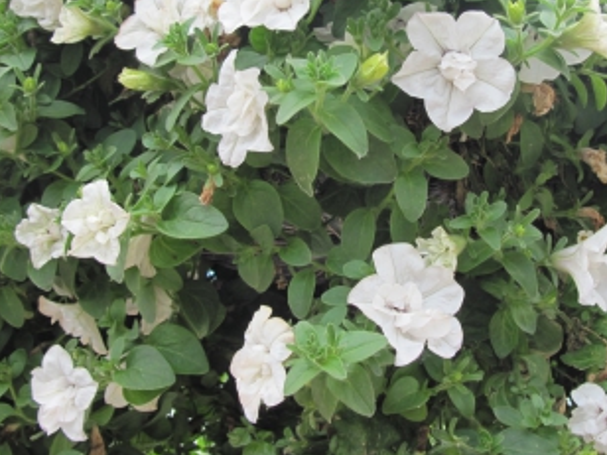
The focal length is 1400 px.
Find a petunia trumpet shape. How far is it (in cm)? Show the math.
Location: (410, 304)
Opposite edges: (373, 253), (452, 355)
Apparent span = √((452 - 373)² + (355 - 253)²) = 129 px
Physical span ≈ 6.3 cm
Distance from the camera = focal length · physical span / apparent span = 1400 · 6.3 / 129 = 68.4 cm
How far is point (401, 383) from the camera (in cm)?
71.1
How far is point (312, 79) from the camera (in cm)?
65.6
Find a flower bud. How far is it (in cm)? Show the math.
Location: (142, 81)
Opposite edges: (117, 77), (174, 85)
Apparent span = √((174 - 117)² + (85 - 77)²) = 58 px
Physical span ≈ 3.0 cm
Distance from the camera = focal length · physical span / apparent span = 1400 · 3.0 / 58 = 72.4 cm
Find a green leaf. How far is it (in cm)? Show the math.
Location: (304, 154)
Opposite edges: (302, 121), (304, 192)
Apparent span = √((304 - 302)² + (192 - 121)²) = 71 px
Physical span ≈ 3.4 cm
Distance from the camera = focal length · physical span / apparent span = 1400 · 3.4 / 71 = 67.0 cm
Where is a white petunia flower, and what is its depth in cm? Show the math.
Location: (456, 65)
Opposite edges: (422, 14), (485, 111)
Apparent span = √((485 - 422)² + (111 - 14)²) = 116 px
Physical span ≈ 5.7 cm
Distance from the camera = focal length · physical span / apparent span = 1400 · 5.7 / 116 = 68.8 cm
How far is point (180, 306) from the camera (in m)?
0.783
